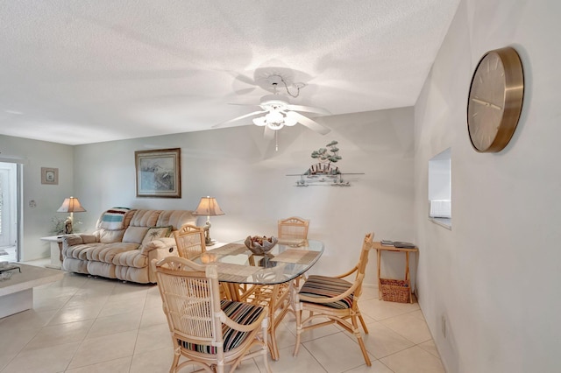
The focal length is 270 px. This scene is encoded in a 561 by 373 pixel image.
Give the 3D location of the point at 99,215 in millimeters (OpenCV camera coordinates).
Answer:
(-3952, 641, 5891)

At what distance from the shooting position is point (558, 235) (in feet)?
2.56

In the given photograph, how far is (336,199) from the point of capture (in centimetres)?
393

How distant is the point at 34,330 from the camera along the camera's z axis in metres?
2.68

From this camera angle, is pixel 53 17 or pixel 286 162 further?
pixel 286 162

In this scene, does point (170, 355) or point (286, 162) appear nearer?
point (170, 355)

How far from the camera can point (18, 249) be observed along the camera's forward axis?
5.29 metres

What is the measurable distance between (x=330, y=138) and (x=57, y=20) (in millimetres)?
3129

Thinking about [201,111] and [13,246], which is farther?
[13,246]

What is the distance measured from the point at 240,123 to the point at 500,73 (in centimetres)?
376

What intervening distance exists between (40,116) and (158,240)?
7.99ft

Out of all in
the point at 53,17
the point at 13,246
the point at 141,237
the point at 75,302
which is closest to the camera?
the point at 53,17

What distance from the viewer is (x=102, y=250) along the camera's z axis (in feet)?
13.6

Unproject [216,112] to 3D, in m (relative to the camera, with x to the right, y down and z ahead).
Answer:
(-0.91, -1.05, 3.81)

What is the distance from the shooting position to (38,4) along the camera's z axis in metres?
1.60

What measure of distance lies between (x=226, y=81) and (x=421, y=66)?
1.84 m

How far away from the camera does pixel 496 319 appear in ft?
3.79

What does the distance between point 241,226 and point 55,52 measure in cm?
319

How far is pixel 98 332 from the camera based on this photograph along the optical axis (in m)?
2.65

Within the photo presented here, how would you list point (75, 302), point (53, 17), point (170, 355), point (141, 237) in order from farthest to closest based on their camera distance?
point (141, 237), point (75, 302), point (170, 355), point (53, 17)

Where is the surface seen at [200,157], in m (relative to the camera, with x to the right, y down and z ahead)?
(-1.46, -0.53, 4.91)

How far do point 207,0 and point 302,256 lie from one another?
81.9 inches

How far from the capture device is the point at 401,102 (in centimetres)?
340
